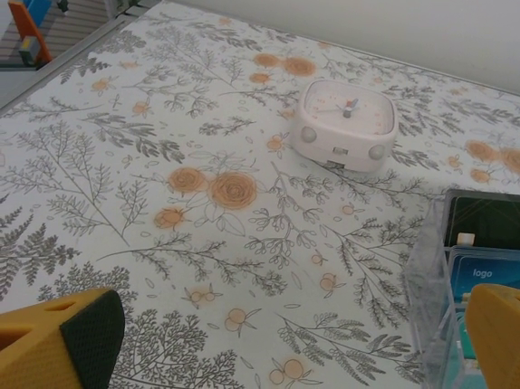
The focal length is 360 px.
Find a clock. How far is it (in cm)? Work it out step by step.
Pixel: (344, 126)
Edges: (294, 113), (395, 138)
Apparent size = sqrt((395 - 294)**2 + (138 - 113)**2) = 104 px
Physical size ~ 8.7 cm
Depth = focal length * physical size / apparent size = 360 * 8.7 / 104 = 30.1 cm
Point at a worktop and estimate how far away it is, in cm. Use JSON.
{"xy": [137, 136], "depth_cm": 32.9}
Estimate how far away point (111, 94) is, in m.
0.362
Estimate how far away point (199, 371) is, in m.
0.211
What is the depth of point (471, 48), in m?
0.488
